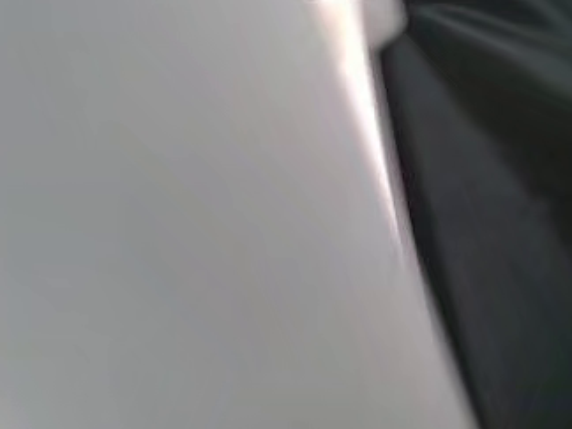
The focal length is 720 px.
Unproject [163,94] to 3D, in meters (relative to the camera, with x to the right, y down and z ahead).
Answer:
(-0.008, -0.008, 0.050)

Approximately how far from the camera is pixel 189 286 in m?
0.05

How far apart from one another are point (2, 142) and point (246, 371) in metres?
0.03

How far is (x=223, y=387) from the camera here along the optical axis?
58 mm

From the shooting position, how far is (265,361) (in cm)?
5.9

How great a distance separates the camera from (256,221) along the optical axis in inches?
2.15

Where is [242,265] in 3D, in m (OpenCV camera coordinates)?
(-0.003, 0.004, 0.055)

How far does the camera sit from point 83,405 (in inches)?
2.17

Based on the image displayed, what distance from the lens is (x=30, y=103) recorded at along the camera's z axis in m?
0.05

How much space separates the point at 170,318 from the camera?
5.4 cm

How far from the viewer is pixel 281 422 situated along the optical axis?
62 millimetres

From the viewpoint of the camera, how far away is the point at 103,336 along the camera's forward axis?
0.175ft

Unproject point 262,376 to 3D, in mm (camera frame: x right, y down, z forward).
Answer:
(-2, 13, 59)

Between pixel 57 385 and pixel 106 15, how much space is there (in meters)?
0.03
